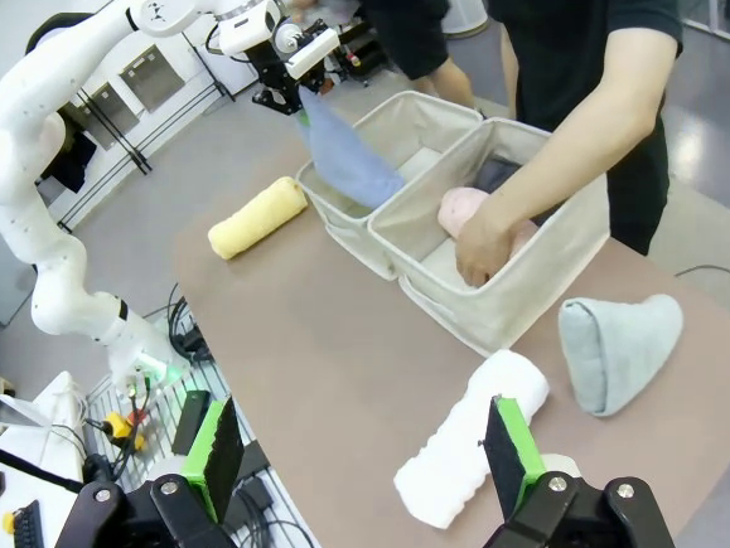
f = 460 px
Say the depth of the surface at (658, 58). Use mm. 417 mm
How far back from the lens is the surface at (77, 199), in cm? 362.4 cm
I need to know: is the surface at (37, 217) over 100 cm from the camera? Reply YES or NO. NO
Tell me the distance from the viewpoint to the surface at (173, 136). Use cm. 397.3 cm
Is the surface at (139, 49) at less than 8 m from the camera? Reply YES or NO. YES
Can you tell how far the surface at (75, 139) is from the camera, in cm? 330.1 cm
